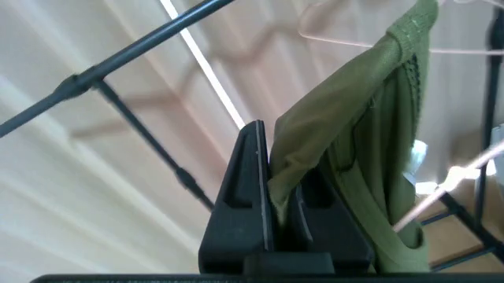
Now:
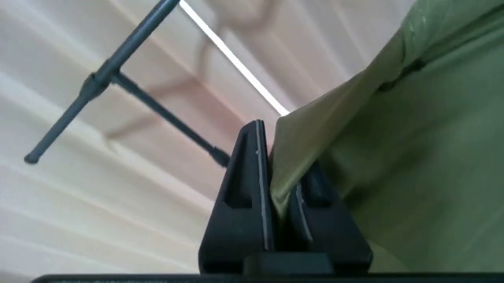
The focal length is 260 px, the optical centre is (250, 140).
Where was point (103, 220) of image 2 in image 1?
[45, 220]
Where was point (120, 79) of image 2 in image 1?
[102, 85]
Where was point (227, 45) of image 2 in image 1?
[214, 72]
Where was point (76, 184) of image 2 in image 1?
[24, 178]
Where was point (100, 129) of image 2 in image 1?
[67, 127]
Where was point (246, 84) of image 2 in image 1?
[224, 111]
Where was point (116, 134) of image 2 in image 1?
[82, 134]
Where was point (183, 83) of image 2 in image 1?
[163, 98]
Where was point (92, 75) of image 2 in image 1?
[74, 76]
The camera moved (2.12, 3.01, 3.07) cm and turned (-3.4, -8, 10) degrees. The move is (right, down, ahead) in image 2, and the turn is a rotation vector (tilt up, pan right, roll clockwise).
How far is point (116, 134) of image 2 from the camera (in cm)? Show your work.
Same point in image 1: (82, 134)
Lens distortion: small
With the camera's turn undone = (82, 134) rotated by (3.4, 8, -10) degrees = (129, 144)
Parallax in x = 129 - 116 = 13 px
Pixels from centre = 129 - 250 = -121 px
Depth = (focal length * move right - pixels from centre * move ahead) / parallax = (260 * 2.12 - (-121) * 3.07) / 13 = (551.2 - (-371.47)) / 13 = 922.67 / 13 = 71.0 cm
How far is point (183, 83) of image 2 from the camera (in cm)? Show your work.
Same point in image 1: (163, 98)
Lens distortion: small
With the camera's turn undone = (163, 98) rotated by (3.4, 8, -10) degrees = (194, 96)
Parallax in y = 96 - 83 = 13 px
Pixels from centre = 96 - 140 = -44 px
Depth = (focal length * move down - pixels from centre * move ahead) / parallax = (260 * 3.01 - (-44) * 3.07) / 13 = (782.6 - (-135.08)) / 13 = 917.68 / 13 = 70.6 cm
